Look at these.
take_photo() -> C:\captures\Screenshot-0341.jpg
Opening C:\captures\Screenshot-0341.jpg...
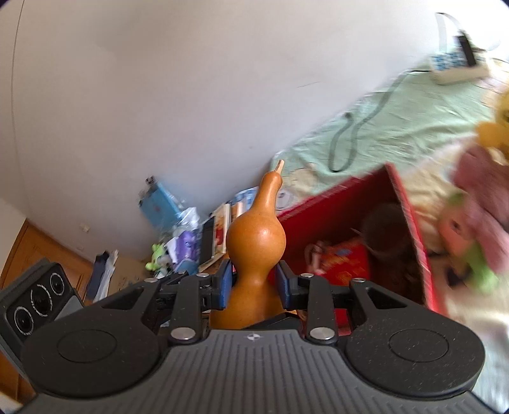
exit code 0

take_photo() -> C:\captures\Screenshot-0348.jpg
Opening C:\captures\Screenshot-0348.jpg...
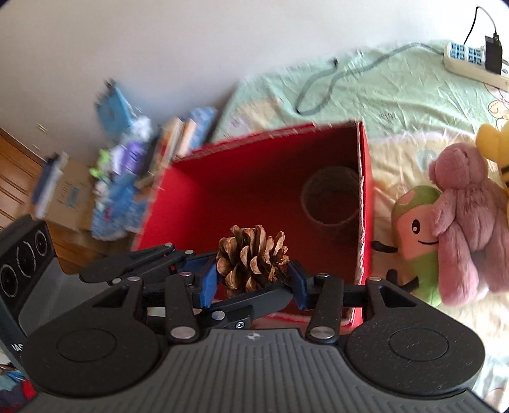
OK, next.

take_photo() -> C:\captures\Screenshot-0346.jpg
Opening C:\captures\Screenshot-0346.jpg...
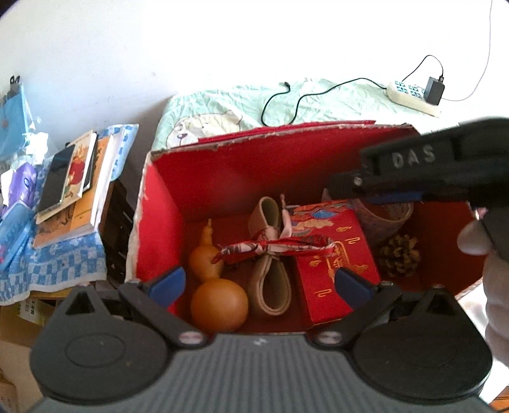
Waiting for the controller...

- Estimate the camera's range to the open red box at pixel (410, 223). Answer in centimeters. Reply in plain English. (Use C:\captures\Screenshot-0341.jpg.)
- Looks like 19.8 centimeters.
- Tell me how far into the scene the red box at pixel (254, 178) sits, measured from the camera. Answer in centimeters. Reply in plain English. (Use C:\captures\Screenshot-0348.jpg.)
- Roughly 33.4 centimeters.
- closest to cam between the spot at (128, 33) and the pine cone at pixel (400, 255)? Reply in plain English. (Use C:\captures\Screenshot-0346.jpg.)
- The nearer one is the pine cone at pixel (400, 255).
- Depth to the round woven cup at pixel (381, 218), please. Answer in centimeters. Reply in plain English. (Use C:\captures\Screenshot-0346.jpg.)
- Looks like 24.0 centimeters.
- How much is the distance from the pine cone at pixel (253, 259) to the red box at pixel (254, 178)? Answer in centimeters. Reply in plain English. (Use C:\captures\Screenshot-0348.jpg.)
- Around 22.0 centimeters, point to point.
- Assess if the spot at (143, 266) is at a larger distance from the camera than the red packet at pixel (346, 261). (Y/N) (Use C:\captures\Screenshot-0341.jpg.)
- Y
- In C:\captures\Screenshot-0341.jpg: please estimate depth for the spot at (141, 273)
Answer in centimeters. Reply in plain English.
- The depth is 121.9 centimeters.
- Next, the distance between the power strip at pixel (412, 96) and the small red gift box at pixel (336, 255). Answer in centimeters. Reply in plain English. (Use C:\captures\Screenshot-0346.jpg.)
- They're about 52.4 centimeters apart.
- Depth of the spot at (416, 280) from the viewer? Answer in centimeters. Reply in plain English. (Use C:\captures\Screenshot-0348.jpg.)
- 17.7 centimeters or so.
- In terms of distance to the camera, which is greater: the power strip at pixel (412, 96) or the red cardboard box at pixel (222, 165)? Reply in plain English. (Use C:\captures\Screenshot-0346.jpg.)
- The farther one is the power strip.
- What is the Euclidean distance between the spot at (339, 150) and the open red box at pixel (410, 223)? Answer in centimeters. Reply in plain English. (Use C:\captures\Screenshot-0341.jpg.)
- The distance is about 37.8 centimeters.
